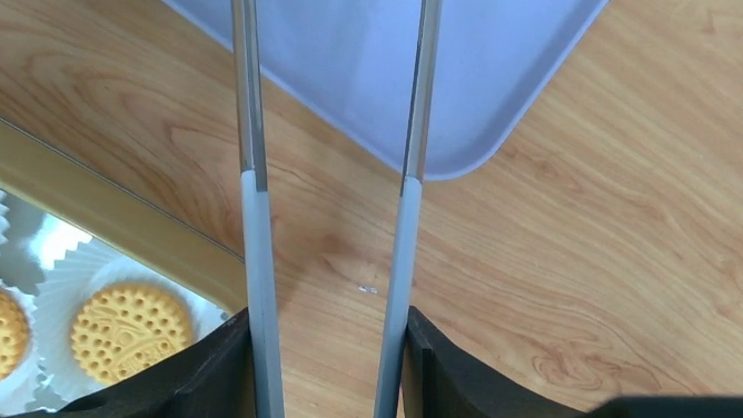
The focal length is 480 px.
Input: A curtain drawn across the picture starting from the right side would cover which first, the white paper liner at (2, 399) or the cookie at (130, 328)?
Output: the cookie
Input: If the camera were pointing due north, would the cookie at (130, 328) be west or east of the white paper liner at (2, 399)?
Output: east
